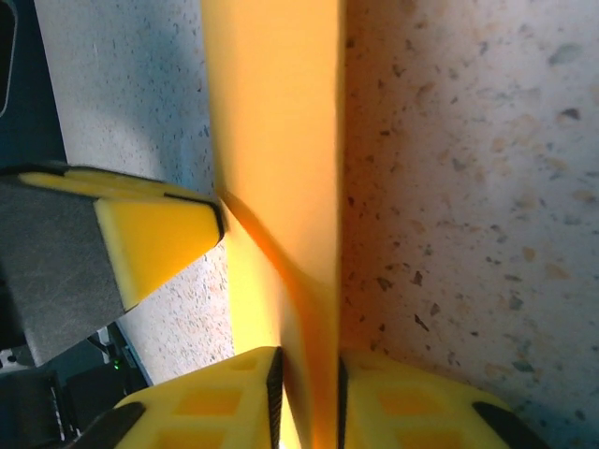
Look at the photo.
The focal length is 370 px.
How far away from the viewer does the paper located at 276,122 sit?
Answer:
0.09 m from the camera.
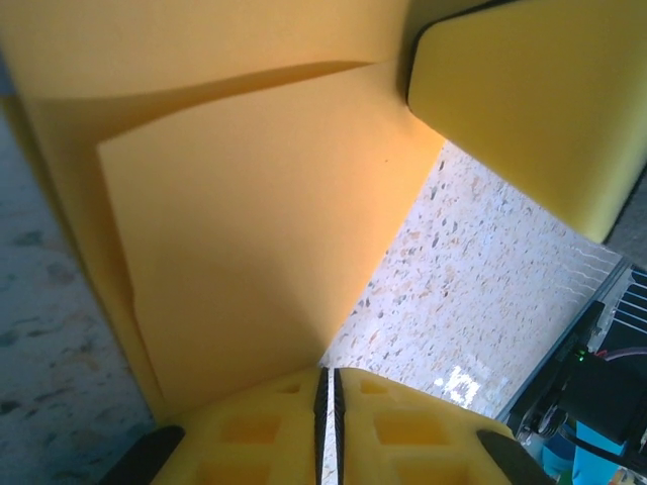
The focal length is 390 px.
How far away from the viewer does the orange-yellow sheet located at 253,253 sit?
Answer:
0.07 m from the camera.
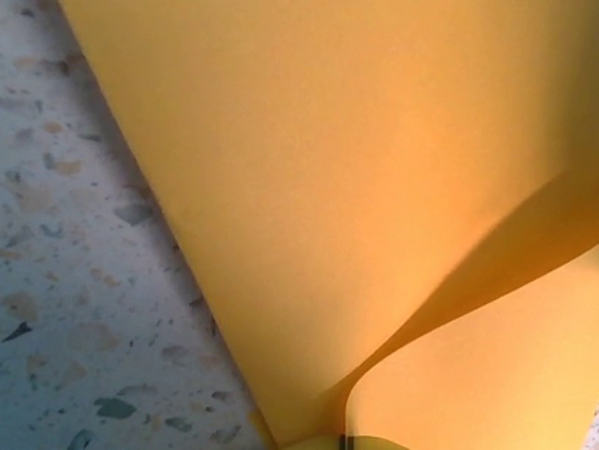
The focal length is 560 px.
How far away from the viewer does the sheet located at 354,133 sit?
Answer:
0.09 m from the camera.
